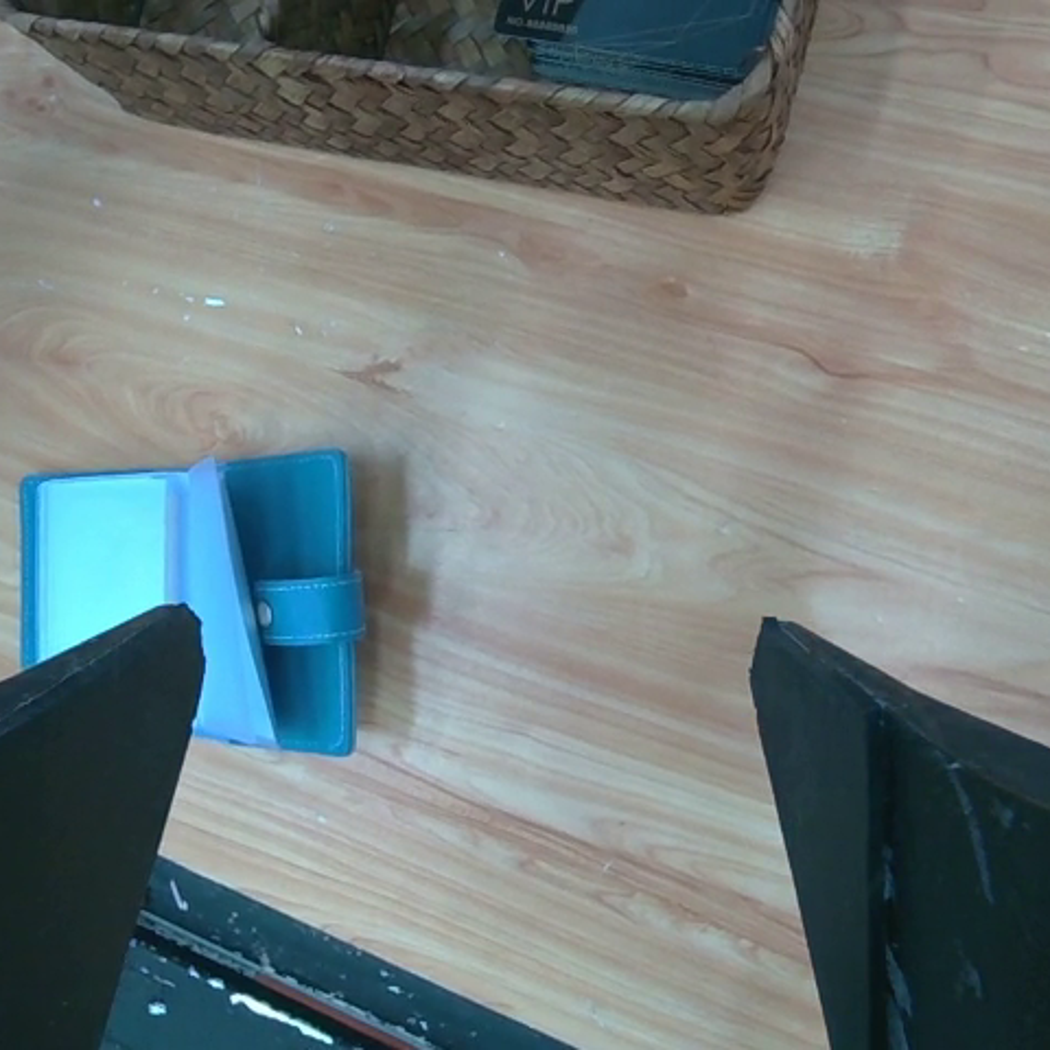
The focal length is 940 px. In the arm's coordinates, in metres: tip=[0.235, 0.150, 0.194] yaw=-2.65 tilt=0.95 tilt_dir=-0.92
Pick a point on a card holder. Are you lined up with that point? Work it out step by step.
Card holder: at (219, 537)
Going straight down, the gripper lands at: (611, 601)
Offset right in the picture: about -0.120 m
Offset up in the picture: about 0.021 m
Picture right, in the arm's axes = (cos(yaw), sin(yaw)) = (cos(-2.65), sin(-2.65)) = (-0.882, -0.472)
Picture up, in the arm's axes = (-sin(yaw), cos(yaw)) = (0.472, -0.882)
Move = offset right * picture right + offset up * picture up = -0.120 * (-0.882, -0.472) + 0.021 * (0.472, -0.882) = (0.116, 0.038) m
Target = tip + move = (0.235, 0.150) + (0.116, 0.038) = (0.351, 0.188) m
Length of the move = sqrt(0.116^2 + 0.038^2) = 0.122 m
Lined up (within 0.02 m)? 0.122 >= 0.02, so no
